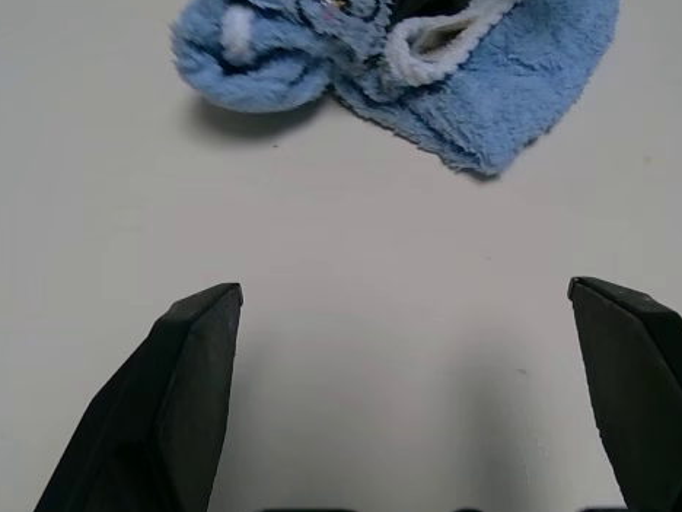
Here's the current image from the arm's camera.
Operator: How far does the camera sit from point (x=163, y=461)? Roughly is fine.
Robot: The depth is 7 cm.
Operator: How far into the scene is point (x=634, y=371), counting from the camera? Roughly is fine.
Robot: Maybe 10 cm.
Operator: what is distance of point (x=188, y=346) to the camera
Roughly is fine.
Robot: It's roughly 9 cm from the lens.
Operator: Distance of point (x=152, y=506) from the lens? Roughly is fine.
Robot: Its depth is about 8 cm.
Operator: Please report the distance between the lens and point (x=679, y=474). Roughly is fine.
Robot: Point (x=679, y=474) sits about 8 cm away.
